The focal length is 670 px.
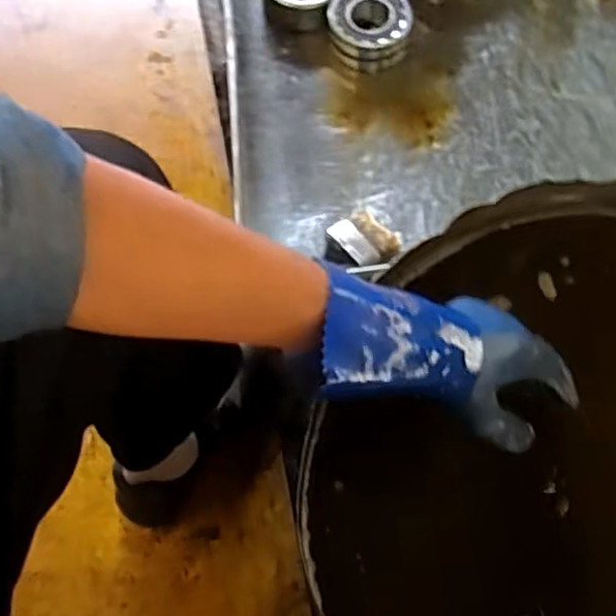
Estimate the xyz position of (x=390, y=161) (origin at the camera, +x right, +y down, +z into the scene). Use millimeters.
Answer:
(117, -196, 955)

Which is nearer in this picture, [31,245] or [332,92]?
[31,245]

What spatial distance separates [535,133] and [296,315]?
0.695 m

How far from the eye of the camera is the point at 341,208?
909 mm

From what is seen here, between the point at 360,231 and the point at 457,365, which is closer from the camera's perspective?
the point at 457,365

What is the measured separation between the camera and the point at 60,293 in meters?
0.354

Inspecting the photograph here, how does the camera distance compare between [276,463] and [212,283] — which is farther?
[276,463]

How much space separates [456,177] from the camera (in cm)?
94.1

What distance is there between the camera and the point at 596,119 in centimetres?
97.6

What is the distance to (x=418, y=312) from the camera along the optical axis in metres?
0.444

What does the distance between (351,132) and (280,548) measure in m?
0.580

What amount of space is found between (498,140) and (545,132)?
6.6 cm

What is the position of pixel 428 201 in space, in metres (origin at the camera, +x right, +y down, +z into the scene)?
(0.165, -0.139, 0.922)

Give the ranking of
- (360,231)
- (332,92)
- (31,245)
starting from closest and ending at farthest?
(31,245), (360,231), (332,92)

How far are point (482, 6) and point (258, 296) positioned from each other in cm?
88.5

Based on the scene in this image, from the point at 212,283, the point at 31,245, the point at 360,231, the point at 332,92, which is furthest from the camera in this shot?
the point at 332,92

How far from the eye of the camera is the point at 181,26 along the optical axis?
127.9cm

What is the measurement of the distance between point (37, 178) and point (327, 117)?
2.370 ft

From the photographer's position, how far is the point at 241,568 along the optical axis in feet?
2.704

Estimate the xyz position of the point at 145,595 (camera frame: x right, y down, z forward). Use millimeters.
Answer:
(-205, 367, 826)

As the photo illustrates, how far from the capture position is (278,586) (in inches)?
31.99

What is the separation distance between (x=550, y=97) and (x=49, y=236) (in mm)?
863

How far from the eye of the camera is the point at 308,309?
0.411 m
